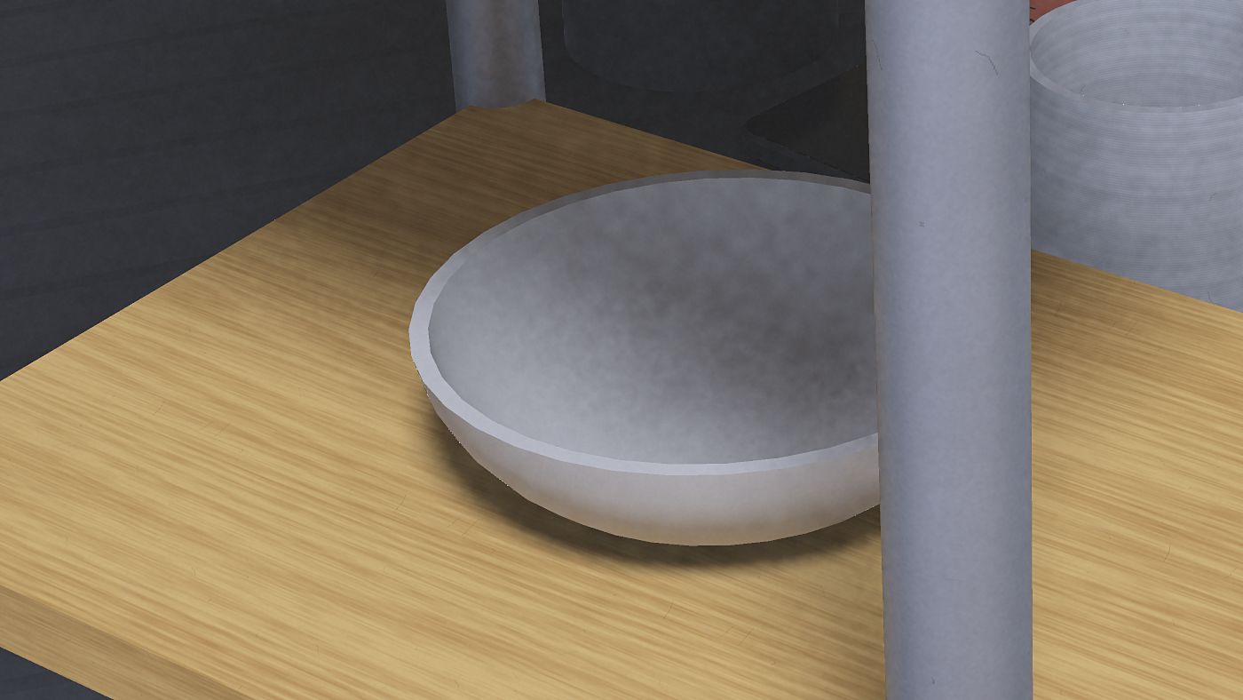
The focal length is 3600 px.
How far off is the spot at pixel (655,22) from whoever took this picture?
110.4 centimetres.
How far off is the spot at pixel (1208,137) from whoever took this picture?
84.4 centimetres.
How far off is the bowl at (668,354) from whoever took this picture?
59.5 centimetres.
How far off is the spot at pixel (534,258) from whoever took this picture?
59.2 centimetres.
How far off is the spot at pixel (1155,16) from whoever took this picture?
90.1 centimetres.
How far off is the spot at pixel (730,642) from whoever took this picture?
53.2 centimetres.
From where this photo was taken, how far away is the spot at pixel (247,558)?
55.9 centimetres.
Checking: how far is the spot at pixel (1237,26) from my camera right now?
89.3 centimetres.
